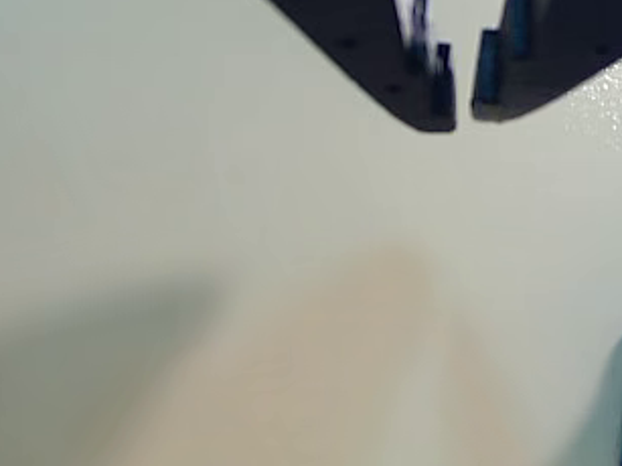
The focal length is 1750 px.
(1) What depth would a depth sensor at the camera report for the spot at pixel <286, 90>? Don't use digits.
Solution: Fifteen centimetres
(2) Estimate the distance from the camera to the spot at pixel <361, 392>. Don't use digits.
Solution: Fifteen centimetres
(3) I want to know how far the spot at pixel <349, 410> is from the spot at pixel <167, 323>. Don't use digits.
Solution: Two centimetres
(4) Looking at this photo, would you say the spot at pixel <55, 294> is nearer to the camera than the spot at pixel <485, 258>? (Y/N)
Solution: Y
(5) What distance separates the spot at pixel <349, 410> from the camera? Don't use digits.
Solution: Fifteen centimetres
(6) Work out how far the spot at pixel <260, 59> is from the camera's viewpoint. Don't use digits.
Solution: Fifteen centimetres
